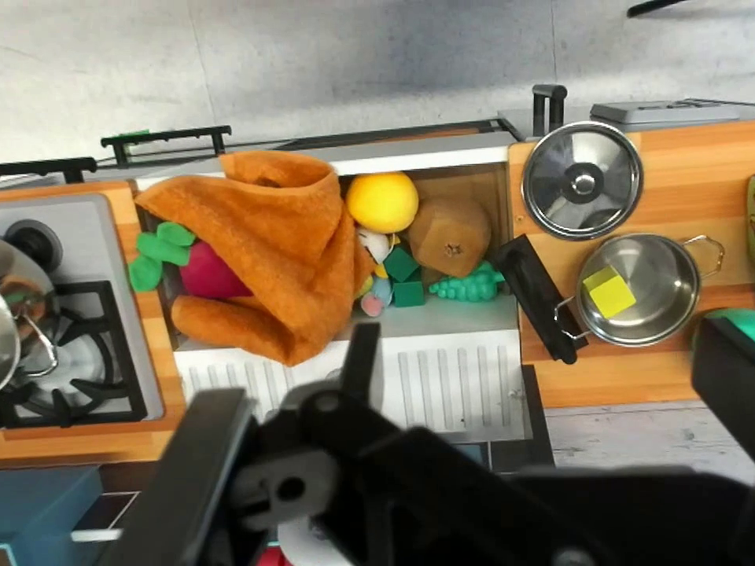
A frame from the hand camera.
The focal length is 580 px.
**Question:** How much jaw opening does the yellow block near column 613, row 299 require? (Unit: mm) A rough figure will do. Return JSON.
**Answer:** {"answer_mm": 32}

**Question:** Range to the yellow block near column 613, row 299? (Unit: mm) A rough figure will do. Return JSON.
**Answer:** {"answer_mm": 493}

